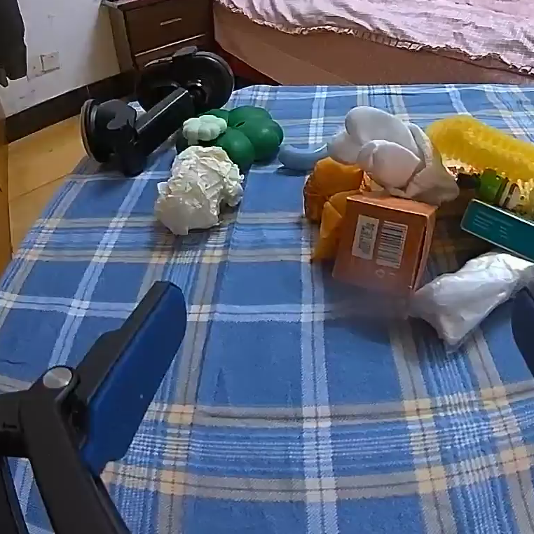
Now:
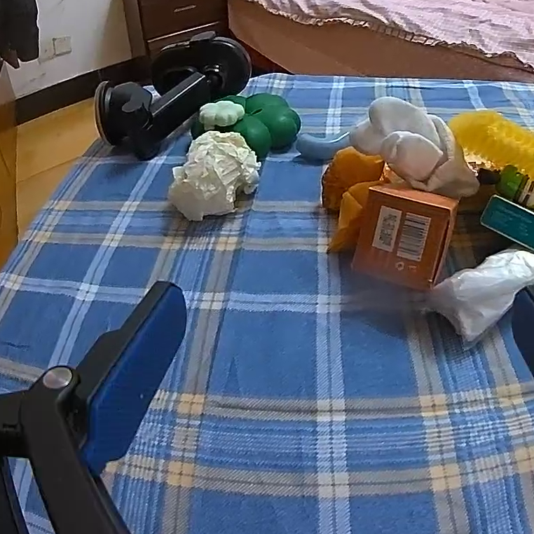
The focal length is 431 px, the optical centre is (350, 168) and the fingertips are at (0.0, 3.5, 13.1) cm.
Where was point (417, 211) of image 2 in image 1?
[394, 218]
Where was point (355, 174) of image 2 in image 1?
[335, 184]
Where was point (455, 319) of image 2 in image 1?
[437, 324]
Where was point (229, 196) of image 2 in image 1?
[213, 209]
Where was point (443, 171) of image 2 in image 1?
[422, 178]
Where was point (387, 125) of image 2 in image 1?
[364, 135]
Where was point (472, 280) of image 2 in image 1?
[453, 285]
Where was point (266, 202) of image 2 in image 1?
[250, 214]
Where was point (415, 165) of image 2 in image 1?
[393, 172]
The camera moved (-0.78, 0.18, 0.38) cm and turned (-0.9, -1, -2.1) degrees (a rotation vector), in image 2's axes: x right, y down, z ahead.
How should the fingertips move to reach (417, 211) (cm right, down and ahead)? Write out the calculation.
In image 1: (394, 218)
Lens distortion: small
With the camera's turn undone = (394, 218) rotated by (0.9, 1, 2.1) degrees = (400, 213)
Parallax in x = 400 - 417 = -17 px
Pixels from centre = 400 - 350 = 50 px
Depth = (focal length · move right - pixels from centre · move ahead) / parallax = (431 · (-0.78) - 50 · 0.38) / (-17) = (-336.18 - 19) / (-17) = -355.18 / (-17) = 20.9 cm
Right of the camera = (x - centre x) · depth / focal length = (417 - 350) · 20.9 / 431 = 3.2 cm
Down from the camera = (y - centre y) · depth / focal length = (211 - 168) · 20.9 / 431 = 2.1 cm
From the fingertips = (right, down, depth) - fingertips = (3.2, 2.1, 20.9) - (0.0, 3.5, 13.1) = (3.2, -1.4, 7.8) cm
Between the fingers? no
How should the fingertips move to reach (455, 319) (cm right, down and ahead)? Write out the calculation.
In image 1: (437, 324)
Lens distortion: too large to triangulate
Depth by eye ≈ 20.3 cm
Right of the camera ≈ 5.3 cm
Down from the camera ≈ 7.6 cm
From the fingertips = (right, down, depth) - fingertips = (5.3, 7.6, 20.3) - (0.0, 3.5, 13.1) = (5.3, 4.1, 7.2) cm
Between the fingers? no
